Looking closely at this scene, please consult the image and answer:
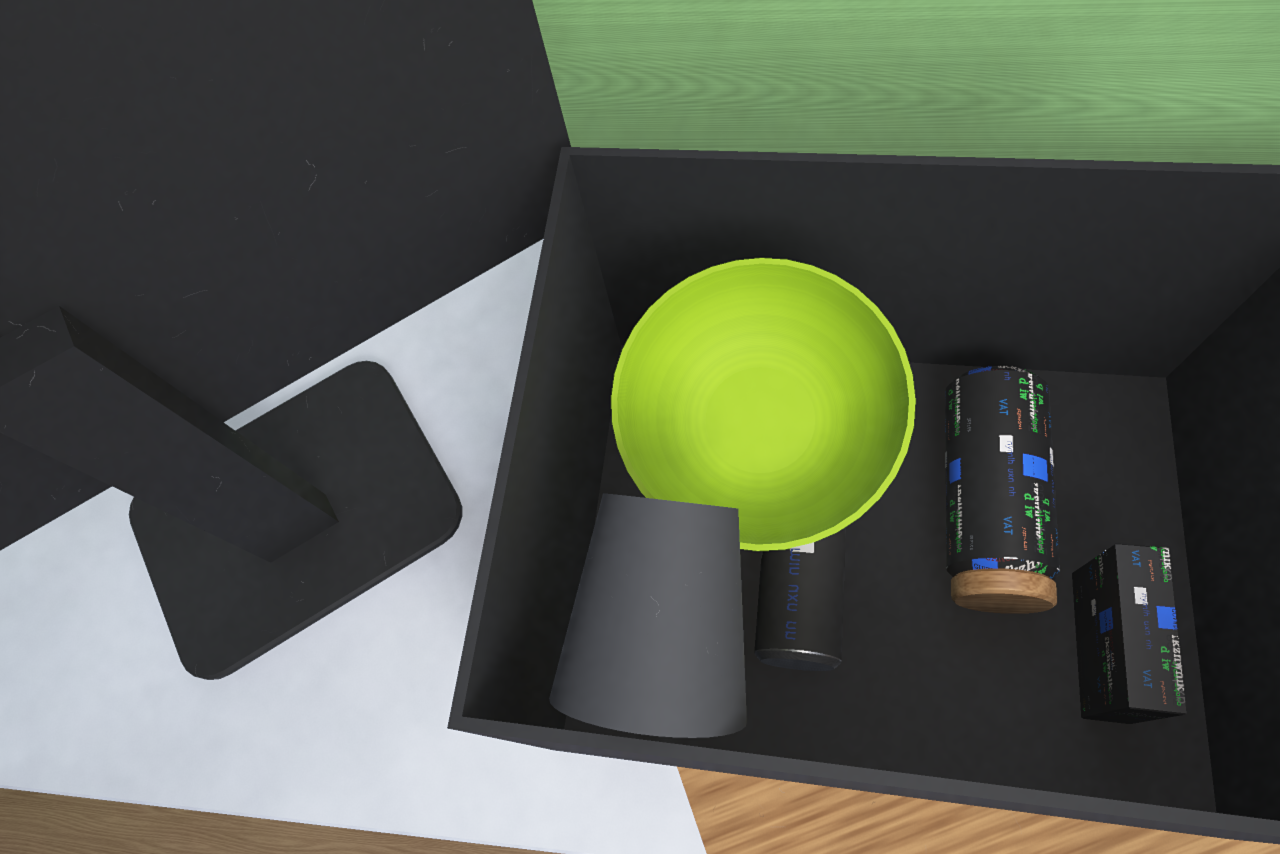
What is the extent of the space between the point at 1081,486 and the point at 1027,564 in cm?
11.2

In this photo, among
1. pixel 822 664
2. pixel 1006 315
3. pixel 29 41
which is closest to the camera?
pixel 29 41

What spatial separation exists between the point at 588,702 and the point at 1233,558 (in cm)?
40.0

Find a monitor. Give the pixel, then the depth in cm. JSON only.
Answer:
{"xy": [247, 271], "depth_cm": 43.1}

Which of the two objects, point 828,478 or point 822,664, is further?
point 822,664

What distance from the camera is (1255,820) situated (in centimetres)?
31.1

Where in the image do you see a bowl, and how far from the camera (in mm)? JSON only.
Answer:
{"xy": [765, 400], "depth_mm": 473}

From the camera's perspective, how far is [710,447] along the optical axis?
472 millimetres

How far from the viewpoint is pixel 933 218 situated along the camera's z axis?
475mm

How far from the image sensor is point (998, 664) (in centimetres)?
54.4

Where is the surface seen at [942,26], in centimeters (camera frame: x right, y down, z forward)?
(27.0, -35.7, 76.8)

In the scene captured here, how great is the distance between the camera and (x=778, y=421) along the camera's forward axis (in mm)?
470

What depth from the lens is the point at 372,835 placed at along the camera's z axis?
1.263m

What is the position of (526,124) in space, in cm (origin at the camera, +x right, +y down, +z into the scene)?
(-6.0, -16.0, 45.4)

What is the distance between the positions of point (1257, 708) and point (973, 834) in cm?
17.0

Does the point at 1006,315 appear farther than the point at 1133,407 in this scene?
No

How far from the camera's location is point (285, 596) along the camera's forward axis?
0.606m

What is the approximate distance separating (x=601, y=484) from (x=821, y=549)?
0.168 metres

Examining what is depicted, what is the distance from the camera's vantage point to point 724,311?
1.536 feet
